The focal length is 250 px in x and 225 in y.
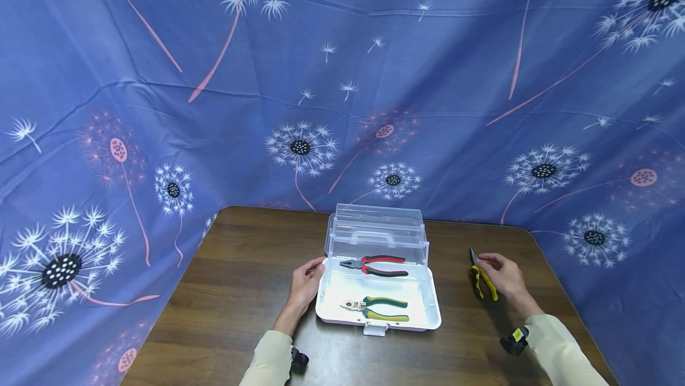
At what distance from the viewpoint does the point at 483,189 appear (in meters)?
0.724

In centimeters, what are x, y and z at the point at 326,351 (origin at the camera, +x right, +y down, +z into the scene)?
(-2.2, 38.0, 54.1)

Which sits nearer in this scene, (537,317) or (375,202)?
(537,317)

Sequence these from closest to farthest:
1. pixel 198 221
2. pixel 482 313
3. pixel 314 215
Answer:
pixel 482 313
pixel 198 221
pixel 314 215

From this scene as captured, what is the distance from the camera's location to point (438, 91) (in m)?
0.478

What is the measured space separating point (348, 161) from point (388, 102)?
0.193 m

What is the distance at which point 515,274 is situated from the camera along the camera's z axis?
20.95 inches

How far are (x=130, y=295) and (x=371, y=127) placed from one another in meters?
0.597

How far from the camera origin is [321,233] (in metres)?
0.774

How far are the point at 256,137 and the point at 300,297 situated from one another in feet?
1.331

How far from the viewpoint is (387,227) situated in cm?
75.8

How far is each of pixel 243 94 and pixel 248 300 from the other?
524mm

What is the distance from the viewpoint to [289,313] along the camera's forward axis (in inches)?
18.91

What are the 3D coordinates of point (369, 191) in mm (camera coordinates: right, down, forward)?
(98, -8, 740)

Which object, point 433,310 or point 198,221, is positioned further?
point 198,221

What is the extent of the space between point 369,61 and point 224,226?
653mm

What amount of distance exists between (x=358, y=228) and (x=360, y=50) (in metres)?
0.502

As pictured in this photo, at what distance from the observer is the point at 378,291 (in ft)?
2.099

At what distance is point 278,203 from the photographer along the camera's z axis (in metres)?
0.809

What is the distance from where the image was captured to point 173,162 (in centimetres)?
58.6

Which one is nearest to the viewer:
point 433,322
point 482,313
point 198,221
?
point 433,322

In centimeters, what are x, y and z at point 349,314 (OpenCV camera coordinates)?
(3.1, 31.0, 57.6)

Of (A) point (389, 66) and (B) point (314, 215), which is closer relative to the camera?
(A) point (389, 66)
